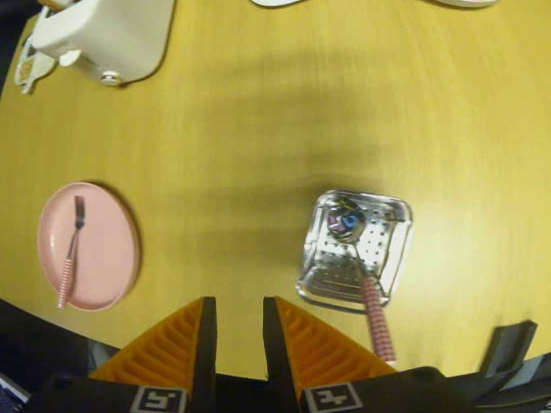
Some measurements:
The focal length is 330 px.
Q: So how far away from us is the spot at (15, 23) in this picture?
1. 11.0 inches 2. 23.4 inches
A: 2.
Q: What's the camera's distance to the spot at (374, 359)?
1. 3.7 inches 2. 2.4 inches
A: 1.
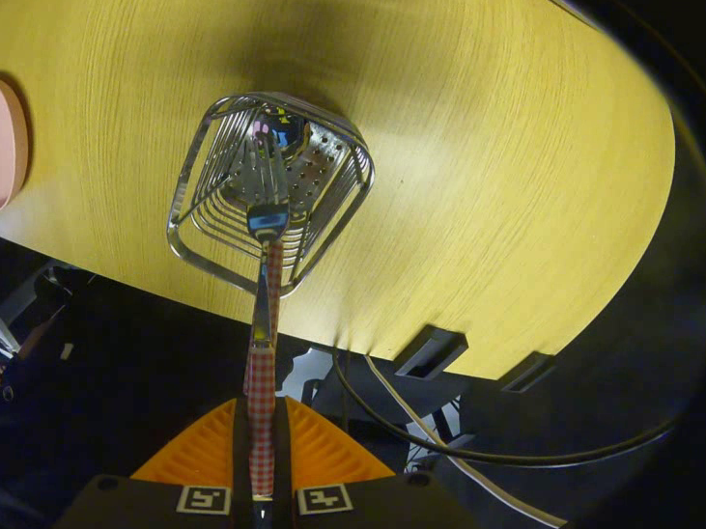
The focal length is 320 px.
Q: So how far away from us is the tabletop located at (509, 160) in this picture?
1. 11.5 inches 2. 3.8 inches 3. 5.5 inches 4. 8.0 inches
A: 4.
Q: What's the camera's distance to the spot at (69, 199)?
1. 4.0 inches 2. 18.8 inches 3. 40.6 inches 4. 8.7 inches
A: 4.
